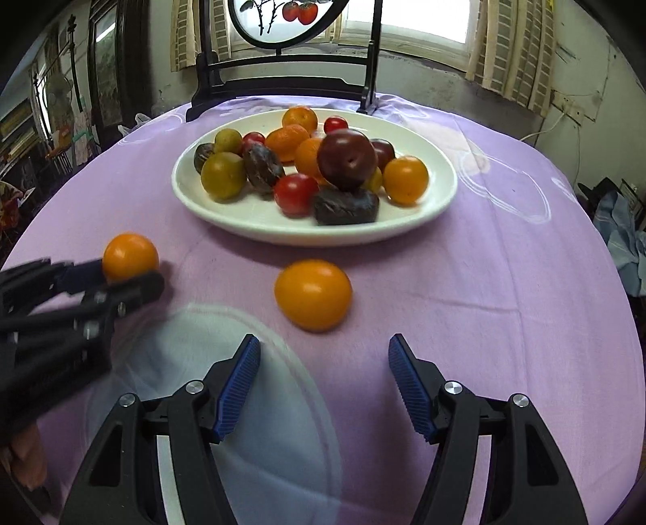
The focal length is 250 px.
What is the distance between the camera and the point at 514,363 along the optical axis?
11.6 cm

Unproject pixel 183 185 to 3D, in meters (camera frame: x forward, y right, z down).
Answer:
(0.163, -0.111, -0.071)

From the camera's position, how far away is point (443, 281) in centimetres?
15.3

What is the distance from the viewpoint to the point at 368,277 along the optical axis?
0.502 feet

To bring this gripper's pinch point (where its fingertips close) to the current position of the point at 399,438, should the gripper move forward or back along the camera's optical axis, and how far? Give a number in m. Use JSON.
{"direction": "back", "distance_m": 0.033}

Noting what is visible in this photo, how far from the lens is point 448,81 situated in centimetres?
65.0

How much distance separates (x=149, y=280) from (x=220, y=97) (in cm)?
49.0

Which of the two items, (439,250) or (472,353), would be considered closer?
(472,353)

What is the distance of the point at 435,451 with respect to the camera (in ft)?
0.30

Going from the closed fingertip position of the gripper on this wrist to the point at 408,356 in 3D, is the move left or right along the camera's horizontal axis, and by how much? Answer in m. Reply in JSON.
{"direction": "right", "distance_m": 0.034}

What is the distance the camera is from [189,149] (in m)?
0.20

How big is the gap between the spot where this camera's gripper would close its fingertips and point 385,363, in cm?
3.3

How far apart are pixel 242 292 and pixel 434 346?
0.378 ft

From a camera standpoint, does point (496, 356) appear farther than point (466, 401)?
Yes

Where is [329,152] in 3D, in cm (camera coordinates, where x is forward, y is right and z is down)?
(14.1, 0.3, -7.6)

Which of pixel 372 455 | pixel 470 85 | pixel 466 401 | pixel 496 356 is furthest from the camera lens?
pixel 470 85

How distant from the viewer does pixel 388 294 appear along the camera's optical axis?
0.479ft

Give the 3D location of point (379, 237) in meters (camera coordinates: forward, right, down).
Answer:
(0.140, 0.032, -0.022)

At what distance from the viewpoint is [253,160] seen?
6.40 inches

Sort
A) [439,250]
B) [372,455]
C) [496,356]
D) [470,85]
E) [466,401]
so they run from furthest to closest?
[470,85], [439,250], [496,356], [372,455], [466,401]

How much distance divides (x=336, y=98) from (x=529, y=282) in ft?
1.32

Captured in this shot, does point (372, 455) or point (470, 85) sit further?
point (470, 85)

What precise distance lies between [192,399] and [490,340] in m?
0.16

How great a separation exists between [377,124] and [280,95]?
279 mm

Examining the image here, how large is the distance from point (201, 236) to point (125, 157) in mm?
290

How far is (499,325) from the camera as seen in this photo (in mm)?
133

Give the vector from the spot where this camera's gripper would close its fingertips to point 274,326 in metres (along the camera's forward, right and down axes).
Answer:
(0.001, -0.028, -0.009)
